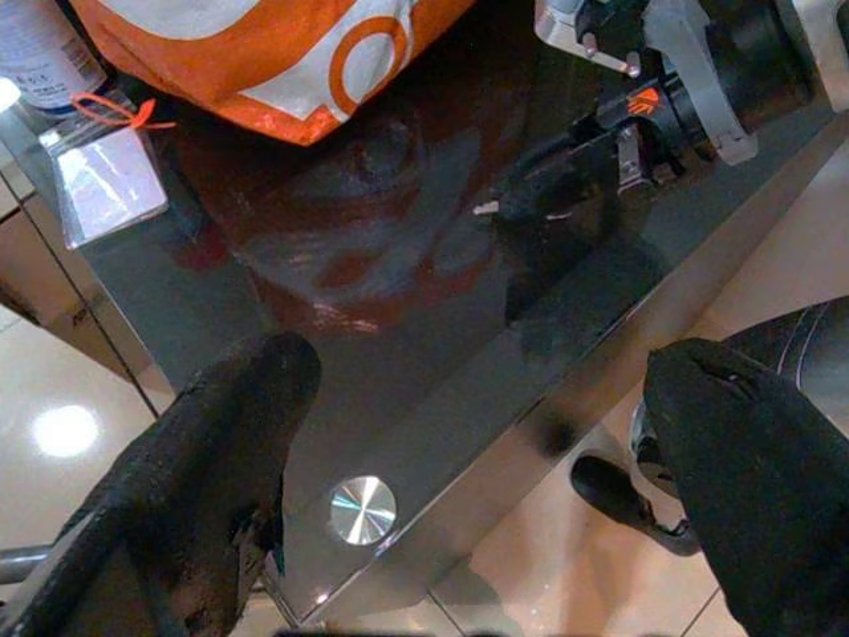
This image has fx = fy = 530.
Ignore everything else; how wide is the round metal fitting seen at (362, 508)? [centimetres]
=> It measures about 2.7 centimetres.
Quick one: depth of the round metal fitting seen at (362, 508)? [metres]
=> 0.215 metres, roughly.
